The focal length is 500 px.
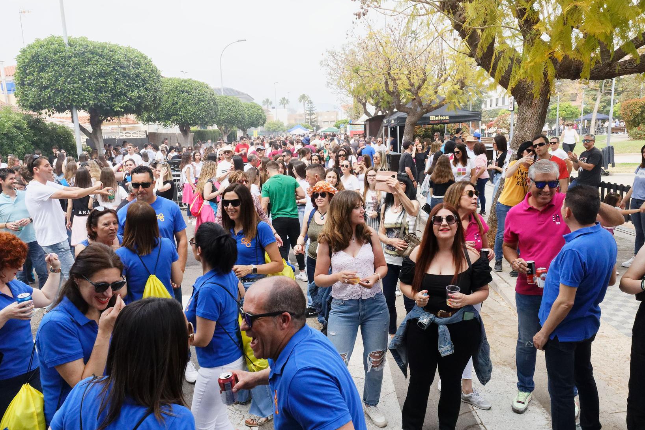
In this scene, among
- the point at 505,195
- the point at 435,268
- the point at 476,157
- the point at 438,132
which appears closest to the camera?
the point at 435,268

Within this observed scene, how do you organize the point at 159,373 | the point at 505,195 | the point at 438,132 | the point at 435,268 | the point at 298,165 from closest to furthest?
the point at 159,373 < the point at 435,268 < the point at 505,195 < the point at 298,165 < the point at 438,132

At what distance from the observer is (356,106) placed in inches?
1826

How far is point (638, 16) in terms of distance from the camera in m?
6.45

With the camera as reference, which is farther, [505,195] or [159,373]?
[505,195]

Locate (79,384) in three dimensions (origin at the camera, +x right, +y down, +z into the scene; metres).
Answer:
(-0.90, 0.63, 1.80)

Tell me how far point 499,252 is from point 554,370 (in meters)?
4.81

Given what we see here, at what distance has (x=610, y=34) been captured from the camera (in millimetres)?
6556

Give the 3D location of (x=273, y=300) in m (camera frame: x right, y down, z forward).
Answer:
(-0.20, 0.35, 2.01)

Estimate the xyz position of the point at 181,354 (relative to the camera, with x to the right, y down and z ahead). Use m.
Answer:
(-0.54, 0.53, 1.87)

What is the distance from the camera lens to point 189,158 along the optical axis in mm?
12286

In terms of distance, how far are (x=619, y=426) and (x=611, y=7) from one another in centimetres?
484

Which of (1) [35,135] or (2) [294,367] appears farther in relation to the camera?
(1) [35,135]

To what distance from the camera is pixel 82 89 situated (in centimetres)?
3037

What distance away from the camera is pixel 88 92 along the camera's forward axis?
101 ft

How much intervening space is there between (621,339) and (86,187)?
717 centimetres

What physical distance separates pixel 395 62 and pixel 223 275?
2089 cm

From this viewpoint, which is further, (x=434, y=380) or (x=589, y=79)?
(x=589, y=79)

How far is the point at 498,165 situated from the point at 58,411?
11346mm

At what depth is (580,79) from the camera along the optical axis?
7.82m

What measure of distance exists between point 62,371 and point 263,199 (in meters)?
5.00

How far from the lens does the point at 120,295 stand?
358cm

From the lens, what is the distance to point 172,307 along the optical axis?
187 cm
